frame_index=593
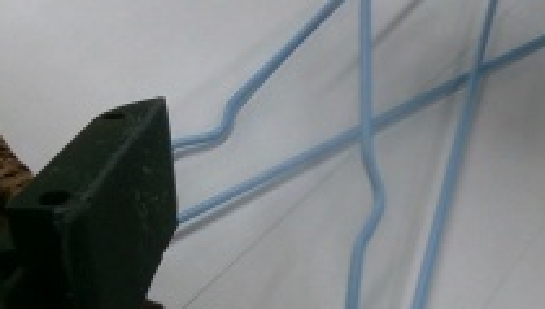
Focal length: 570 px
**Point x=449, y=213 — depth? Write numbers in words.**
Two hundred fifty-five millimetres

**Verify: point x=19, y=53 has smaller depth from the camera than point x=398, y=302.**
Nope

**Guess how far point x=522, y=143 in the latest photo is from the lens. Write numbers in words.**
Two hundred eighty-one millimetres

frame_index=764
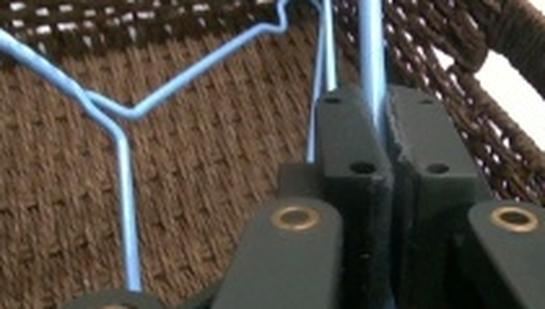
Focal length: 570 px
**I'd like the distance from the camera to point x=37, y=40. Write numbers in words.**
Three hundred twenty-eight millimetres

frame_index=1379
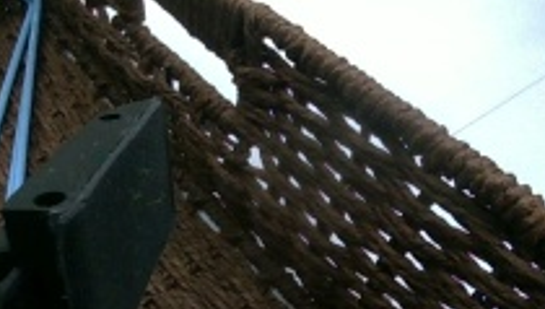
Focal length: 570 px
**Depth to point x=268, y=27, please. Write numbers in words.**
One hundred eighty-six millimetres

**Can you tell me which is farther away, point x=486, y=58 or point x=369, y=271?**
Point x=486, y=58

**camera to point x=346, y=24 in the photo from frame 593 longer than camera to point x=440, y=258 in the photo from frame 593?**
Yep

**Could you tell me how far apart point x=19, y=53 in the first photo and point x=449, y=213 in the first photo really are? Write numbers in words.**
Two hundred thirty-eight millimetres

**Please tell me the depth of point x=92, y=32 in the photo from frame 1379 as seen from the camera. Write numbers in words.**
Two hundred ninety-nine millimetres

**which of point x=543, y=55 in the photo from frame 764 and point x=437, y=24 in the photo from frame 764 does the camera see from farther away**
Point x=437, y=24 in the photo from frame 764

